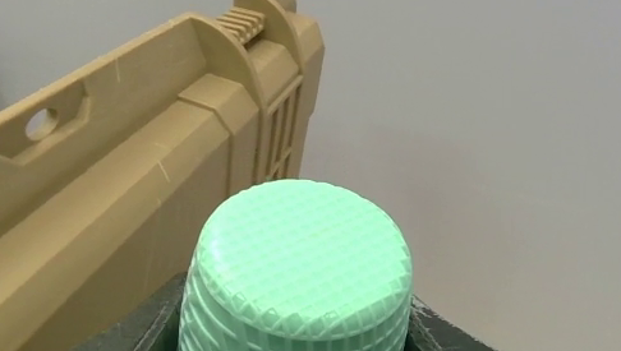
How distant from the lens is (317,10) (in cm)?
46.5

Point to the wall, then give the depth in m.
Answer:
(570, 95), 0.424 m

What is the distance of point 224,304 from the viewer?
78 millimetres

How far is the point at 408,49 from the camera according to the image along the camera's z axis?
452 millimetres

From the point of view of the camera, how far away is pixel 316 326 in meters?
0.08

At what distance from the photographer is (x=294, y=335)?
0.248 ft

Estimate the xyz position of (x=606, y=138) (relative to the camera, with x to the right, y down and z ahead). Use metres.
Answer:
(0.224, -0.027, 0.430)

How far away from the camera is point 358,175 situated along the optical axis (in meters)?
0.53

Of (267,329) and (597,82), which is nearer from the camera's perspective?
(267,329)

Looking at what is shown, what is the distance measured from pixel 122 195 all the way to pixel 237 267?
0.12m

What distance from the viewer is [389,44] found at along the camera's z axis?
1.496 ft

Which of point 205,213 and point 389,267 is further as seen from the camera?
point 205,213

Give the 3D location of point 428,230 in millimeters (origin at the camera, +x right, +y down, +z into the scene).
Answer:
(113, 53, 535)

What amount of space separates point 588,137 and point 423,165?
0.434 feet

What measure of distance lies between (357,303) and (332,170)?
46.2 cm

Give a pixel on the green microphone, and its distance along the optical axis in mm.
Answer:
[291, 287], 80 mm

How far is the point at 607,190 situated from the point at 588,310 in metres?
0.13

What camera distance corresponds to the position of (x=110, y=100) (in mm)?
210

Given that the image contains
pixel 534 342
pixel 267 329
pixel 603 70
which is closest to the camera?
pixel 267 329
